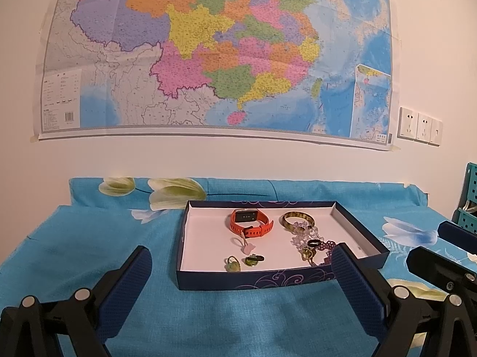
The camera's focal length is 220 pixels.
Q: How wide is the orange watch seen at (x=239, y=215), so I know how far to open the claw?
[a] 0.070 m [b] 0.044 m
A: [a]
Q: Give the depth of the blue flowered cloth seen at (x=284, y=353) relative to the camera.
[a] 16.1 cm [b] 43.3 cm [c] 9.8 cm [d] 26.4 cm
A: [a]
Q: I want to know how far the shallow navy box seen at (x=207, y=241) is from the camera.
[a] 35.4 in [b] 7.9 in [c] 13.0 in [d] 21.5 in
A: [c]
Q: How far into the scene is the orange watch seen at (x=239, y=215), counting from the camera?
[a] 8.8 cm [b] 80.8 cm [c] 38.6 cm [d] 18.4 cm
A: [c]
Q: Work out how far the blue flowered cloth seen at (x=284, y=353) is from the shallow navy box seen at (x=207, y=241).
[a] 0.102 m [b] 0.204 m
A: [b]
